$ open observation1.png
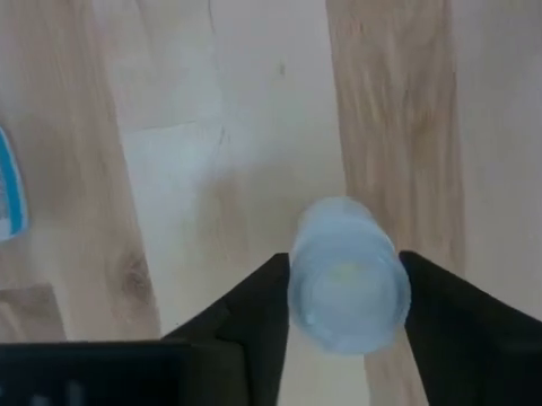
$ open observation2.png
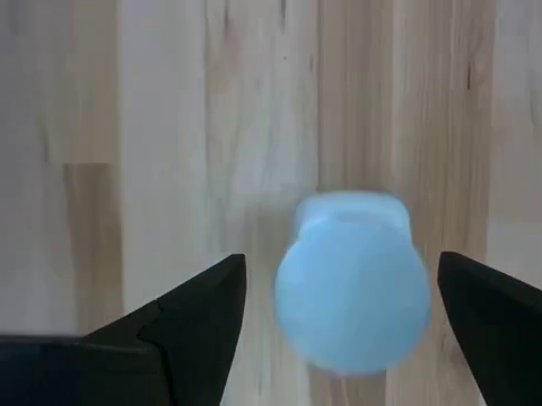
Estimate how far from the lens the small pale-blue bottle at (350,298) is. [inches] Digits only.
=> 3.3
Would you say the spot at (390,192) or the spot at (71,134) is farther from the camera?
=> spot at (71,134)
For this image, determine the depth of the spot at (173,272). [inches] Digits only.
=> 7.3
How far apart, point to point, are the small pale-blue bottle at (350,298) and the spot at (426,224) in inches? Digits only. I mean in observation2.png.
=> 3.7
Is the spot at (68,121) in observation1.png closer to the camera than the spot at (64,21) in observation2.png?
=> yes
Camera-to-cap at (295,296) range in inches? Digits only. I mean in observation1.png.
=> 3.6
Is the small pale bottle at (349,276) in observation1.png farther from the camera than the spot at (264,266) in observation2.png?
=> no
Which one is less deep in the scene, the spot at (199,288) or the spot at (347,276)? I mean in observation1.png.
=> spot at (347,276)
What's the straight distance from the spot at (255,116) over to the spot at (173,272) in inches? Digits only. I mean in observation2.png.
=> 3.4
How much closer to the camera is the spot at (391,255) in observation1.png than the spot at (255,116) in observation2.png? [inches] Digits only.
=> 3.3
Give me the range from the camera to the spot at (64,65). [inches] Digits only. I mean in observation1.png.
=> 5.9
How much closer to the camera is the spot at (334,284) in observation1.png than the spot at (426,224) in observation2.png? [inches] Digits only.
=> 2.8
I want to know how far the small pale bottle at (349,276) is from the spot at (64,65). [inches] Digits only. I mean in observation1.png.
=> 5.4
